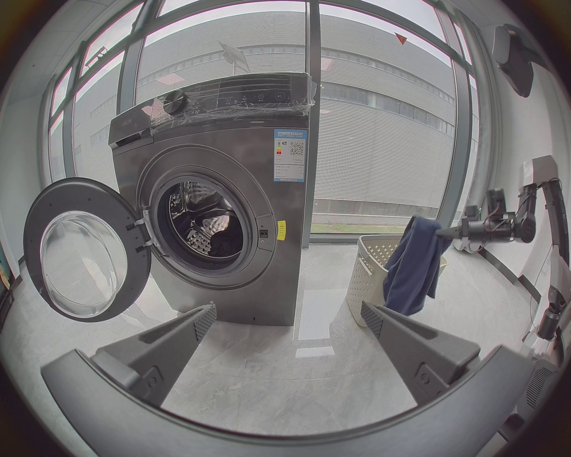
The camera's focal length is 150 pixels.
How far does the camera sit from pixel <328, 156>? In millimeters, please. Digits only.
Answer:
1019
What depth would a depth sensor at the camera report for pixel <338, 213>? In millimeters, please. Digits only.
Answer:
1226
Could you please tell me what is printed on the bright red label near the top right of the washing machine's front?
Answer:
That label is actually blue and white rather than bright red, and it has a QR code and small print on it.
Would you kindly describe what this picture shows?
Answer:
A fisheye view shows a dark grey front-loading washing machine with its round door open, beside a cream basket with a navy cloth held above it by a robot arm, in a room with large windows.
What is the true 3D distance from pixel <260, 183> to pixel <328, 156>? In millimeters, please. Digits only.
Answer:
875
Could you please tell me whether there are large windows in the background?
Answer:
Yes, there are large windows in the background.
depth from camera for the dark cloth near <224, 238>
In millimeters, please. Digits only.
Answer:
631
